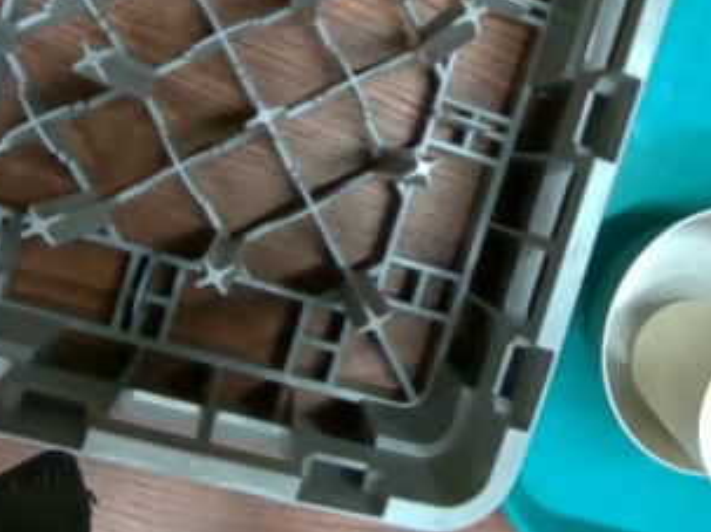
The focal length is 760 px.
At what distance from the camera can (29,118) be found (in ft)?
1.00

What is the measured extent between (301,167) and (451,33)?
96 mm

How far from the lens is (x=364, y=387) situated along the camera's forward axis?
338 millimetres

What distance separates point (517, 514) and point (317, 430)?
11.0 cm

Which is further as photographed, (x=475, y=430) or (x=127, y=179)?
(x=127, y=179)

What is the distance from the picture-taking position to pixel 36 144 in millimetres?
315

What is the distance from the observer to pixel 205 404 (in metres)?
0.29

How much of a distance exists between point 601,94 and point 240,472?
6.85 inches

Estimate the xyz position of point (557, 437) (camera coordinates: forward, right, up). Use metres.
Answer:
(0.363, 0.098, -0.083)

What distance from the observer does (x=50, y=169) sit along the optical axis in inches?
12.58

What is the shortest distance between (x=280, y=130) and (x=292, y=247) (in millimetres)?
49

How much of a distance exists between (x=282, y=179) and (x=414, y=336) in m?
0.09

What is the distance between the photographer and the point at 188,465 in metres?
0.24

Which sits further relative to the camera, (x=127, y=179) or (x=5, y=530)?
(x=127, y=179)

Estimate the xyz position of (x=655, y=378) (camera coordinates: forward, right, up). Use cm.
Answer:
(32.2, 13.1, -4.9)

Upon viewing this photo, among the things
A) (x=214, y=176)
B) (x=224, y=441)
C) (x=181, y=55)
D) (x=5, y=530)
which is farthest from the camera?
(x=214, y=176)

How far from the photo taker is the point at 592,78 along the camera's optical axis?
0.853 feet

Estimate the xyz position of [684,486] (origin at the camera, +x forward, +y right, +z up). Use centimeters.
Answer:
(37.4, 16.7, -11.3)

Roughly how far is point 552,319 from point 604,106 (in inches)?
3.02

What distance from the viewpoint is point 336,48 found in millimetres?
323

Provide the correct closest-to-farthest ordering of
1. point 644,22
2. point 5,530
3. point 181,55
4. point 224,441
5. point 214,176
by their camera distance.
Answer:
point 5,530 < point 644,22 < point 224,441 < point 181,55 < point 214,176

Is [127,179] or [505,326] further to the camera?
[127,179]

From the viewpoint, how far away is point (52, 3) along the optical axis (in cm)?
29.1
